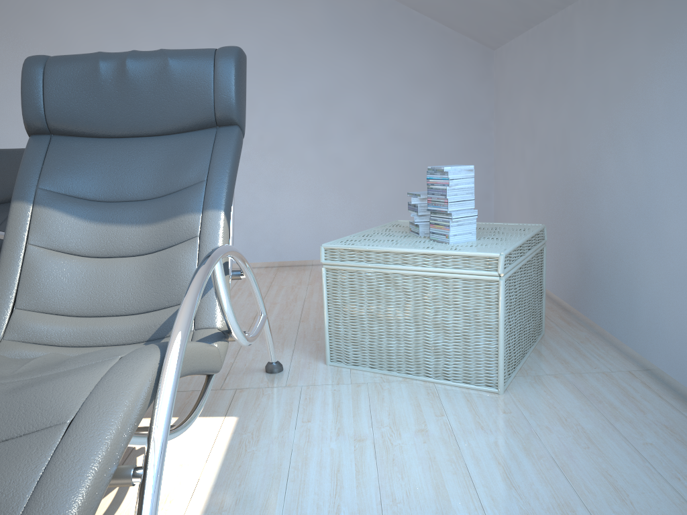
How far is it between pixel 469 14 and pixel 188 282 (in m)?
2.83

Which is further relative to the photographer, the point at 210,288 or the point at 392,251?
the point at 392,251

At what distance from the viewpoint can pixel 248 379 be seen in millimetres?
2360

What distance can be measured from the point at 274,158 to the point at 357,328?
7.58 feet

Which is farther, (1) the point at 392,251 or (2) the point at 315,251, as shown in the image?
(2) the point at 315,251

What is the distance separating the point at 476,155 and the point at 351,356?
2482 mm

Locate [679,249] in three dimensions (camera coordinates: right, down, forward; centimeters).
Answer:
(114, -3, 202)

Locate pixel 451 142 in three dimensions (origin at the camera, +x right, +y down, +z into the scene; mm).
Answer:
(792, -846, 4376)

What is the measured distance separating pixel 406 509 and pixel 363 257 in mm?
1035

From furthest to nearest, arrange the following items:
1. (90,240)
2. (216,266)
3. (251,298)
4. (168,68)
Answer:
(251,298), (168,68), (90,240), (216,266)

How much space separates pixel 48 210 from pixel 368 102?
9.48 feet

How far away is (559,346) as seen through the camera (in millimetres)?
2571

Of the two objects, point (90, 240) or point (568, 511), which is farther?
point (90, 240)

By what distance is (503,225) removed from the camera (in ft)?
8.77

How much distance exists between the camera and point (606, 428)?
6.05ft

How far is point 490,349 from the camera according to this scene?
83.2 inches

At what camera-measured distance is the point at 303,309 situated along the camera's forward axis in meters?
3.33

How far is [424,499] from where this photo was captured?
1524 millimetres

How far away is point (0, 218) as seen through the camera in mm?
2456

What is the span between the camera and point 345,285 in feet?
7.77

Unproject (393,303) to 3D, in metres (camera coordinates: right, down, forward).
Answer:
(0.19, 0.18, 2.28)

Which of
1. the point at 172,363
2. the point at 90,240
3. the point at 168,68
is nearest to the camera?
the point at 172,363

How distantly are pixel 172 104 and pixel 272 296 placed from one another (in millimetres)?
1847
